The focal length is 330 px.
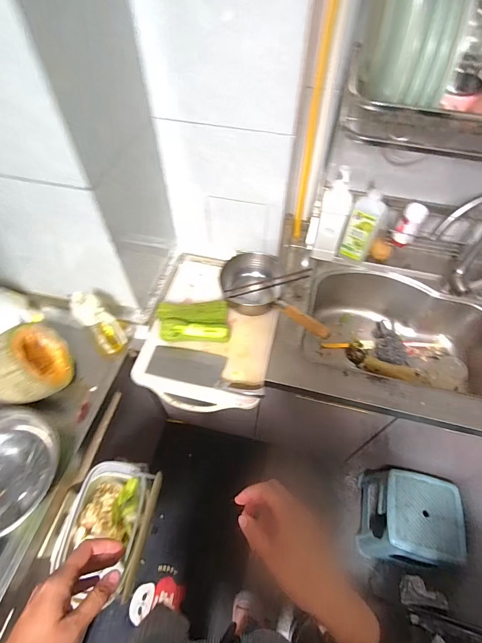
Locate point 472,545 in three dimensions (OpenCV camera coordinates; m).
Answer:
(0.707, 0.683, 1.015)

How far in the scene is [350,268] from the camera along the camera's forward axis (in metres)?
1.041

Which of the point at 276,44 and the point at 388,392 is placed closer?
the point at 276,44

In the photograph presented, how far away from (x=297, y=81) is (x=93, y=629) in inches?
63.77

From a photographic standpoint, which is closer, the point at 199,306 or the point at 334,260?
the point at 199,306

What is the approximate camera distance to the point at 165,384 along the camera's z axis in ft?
2.620

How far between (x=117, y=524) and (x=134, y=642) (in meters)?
0.216

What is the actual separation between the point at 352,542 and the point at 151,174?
1468 mm

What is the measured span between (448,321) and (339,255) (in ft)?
1.336

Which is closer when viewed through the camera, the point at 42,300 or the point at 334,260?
the point at 42,300

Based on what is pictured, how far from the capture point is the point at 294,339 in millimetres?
898

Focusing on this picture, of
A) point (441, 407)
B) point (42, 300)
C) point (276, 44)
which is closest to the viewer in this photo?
point (276, 44)

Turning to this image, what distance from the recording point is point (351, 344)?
1123 mm

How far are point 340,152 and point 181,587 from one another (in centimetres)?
156.1

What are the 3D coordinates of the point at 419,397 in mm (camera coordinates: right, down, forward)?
(425, 181, 792)

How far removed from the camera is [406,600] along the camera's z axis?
1139 millimetres

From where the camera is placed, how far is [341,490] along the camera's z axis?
136.7 centimetres

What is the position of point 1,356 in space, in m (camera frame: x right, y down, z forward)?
(-0.484, 0.070, 0.672)

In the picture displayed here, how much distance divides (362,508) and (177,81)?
1457 mm

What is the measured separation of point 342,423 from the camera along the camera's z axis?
1388mm

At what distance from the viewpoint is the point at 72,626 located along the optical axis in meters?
0.322

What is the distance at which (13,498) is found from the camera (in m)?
0.665

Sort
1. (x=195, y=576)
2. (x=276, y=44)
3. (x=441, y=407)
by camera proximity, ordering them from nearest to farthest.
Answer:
(x=276, y=44)
(x=441, y=407)
(x=195, y=576)
